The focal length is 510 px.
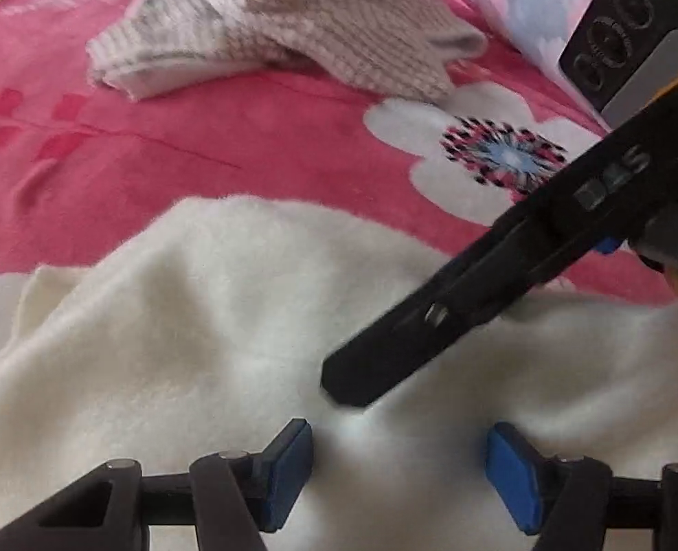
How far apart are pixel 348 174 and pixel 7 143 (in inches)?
11.87

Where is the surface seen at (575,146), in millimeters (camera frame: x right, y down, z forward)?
(226, -130, 450)

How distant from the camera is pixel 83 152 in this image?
0.364 metres

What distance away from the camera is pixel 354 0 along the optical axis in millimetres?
474

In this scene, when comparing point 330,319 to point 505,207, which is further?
point 505,207

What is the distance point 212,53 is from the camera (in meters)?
0.441

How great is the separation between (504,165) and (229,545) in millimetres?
404

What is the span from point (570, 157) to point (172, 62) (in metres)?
0.379

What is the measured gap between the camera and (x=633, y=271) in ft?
1.159

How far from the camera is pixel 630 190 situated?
0.384 ft

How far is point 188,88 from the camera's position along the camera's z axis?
437mm

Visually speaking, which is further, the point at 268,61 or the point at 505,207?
the point at 268,61

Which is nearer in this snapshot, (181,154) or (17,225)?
(17,225)

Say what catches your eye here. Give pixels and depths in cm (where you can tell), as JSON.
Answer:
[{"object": "pink floral bed cover", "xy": [189, 146], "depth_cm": 37.6}, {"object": "cream fleece garment", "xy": [176, 339]}, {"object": "grey knit garment", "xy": [292, 23], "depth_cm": 43.4}]

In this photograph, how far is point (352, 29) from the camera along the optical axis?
0.444m

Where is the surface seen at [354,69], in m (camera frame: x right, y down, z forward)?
(0.011, -0.190, 0.448)

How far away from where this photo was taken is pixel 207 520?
0.249ft

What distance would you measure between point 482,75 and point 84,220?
0.425 m
